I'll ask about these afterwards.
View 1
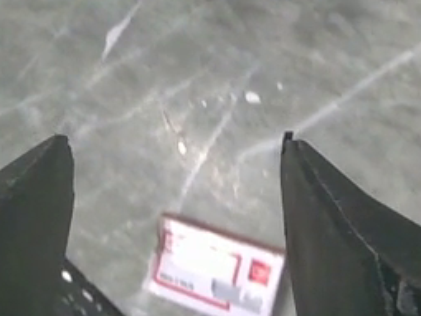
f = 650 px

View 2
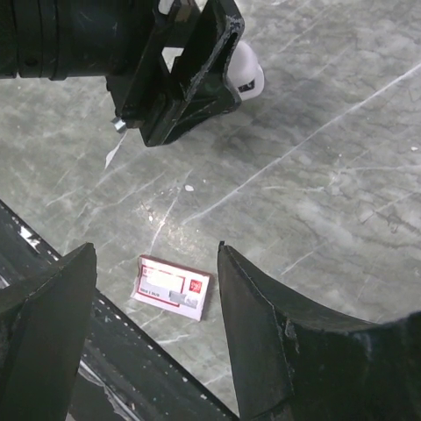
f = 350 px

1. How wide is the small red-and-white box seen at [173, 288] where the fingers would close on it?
40 mm.
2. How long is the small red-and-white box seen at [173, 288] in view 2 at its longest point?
64 mm.
